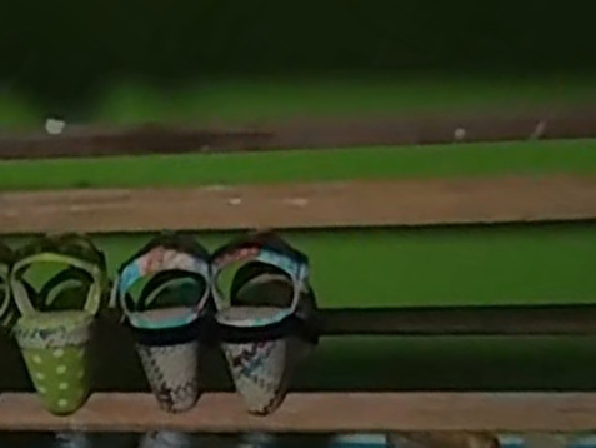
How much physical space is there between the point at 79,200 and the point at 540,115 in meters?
0.41

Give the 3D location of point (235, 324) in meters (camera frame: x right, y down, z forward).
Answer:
(-0.051, 0.081, 0.791)

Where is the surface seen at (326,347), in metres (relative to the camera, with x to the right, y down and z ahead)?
(0.029, 0.126, 1.007)

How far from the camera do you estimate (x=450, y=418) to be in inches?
32.49

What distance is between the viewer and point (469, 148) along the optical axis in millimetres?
889

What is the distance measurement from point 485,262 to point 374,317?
139mm

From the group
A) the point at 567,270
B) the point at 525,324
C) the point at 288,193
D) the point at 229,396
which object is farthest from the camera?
the point at 567,270

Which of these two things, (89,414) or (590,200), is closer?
(590,200)

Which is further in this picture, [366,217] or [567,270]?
[567,270]

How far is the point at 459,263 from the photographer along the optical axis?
1.05 meters

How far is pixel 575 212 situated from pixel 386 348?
11.83 inches

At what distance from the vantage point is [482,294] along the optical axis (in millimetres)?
1103

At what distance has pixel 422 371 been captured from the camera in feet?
3.44

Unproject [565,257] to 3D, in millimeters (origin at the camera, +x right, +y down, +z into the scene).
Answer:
(281, 35, 1058)

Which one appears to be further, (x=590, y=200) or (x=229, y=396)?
(x=229, y=396)

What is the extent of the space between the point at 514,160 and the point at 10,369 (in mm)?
493

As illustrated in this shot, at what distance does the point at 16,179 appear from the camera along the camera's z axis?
95.6cm

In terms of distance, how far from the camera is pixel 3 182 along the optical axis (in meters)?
0.96

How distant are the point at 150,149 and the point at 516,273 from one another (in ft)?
1.40

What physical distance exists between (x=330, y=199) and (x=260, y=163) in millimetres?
172

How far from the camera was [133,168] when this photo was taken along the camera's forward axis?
92.4 cm

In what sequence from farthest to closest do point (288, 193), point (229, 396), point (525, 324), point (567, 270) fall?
point (567, 270), point (525, 324), point (229, 396), point (288, 193)

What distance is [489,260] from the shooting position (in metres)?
1.04
